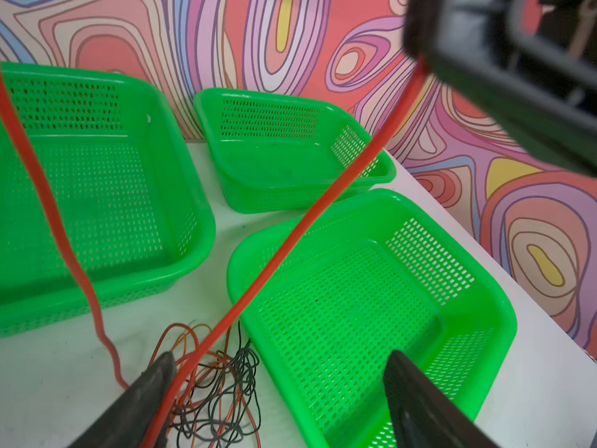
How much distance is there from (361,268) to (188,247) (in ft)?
0.962

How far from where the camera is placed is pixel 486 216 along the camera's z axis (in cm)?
71.4

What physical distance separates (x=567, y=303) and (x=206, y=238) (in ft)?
2.535

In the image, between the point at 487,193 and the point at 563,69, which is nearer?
the point at 563,69

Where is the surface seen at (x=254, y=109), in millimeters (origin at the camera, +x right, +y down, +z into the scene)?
(-95, -230, 557)

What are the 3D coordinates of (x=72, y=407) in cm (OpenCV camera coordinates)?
(-21.1, 15.9, 23.6)

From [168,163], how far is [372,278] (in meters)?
0.374

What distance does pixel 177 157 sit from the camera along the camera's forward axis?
13.89 inches

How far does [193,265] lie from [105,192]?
0.764 ft

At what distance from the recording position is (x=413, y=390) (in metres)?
0.075

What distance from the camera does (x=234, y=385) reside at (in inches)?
11.49

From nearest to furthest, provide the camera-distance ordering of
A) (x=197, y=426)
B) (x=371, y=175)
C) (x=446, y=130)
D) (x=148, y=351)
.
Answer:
(x=197, y=426), (x=148, y=351), (x=371, y=175), (x=446, y=130)

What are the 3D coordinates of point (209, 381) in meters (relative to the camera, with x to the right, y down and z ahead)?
(-0.099, 0.162, 0.290)

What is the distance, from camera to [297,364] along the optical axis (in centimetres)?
33.3

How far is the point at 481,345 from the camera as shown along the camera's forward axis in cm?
36.1

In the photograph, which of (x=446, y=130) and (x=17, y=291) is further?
(x=446, y=130)

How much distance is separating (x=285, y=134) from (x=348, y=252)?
0.315 meters

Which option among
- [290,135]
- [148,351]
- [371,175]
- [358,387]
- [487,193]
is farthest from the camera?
[487,193]

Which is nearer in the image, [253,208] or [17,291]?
[17,291]

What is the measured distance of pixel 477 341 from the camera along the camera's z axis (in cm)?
37.5

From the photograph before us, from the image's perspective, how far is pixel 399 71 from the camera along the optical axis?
0.748 m

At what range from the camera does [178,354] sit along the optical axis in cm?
29.3

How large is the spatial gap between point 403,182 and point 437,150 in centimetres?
15.3
